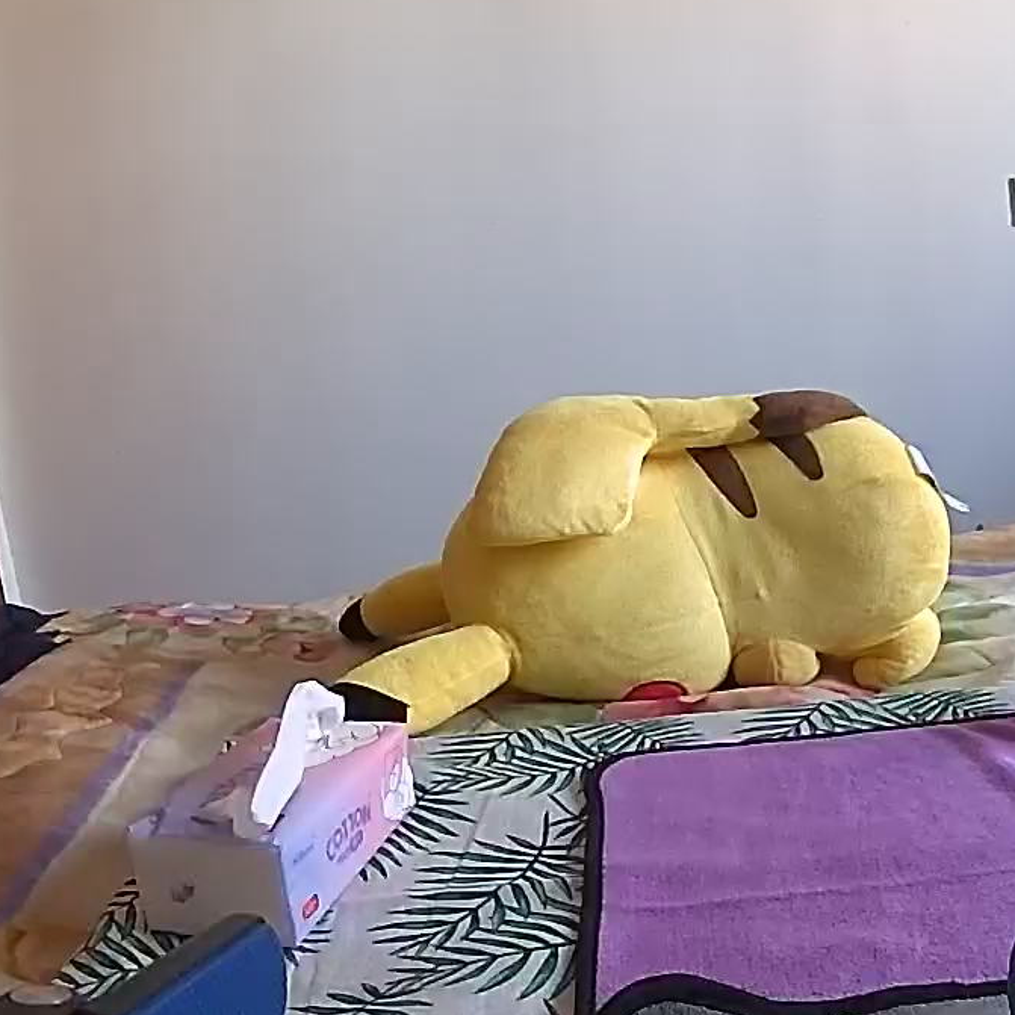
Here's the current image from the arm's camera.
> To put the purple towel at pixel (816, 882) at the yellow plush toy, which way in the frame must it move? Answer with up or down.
up
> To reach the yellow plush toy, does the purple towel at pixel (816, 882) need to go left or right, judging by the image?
left
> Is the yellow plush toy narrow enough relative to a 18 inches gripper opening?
yes
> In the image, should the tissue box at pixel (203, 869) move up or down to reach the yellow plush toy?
up
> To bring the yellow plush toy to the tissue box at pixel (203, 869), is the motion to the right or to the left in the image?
left
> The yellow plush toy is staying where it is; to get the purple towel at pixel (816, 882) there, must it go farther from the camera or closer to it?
farther
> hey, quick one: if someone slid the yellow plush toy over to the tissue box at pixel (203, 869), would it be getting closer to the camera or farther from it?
closer
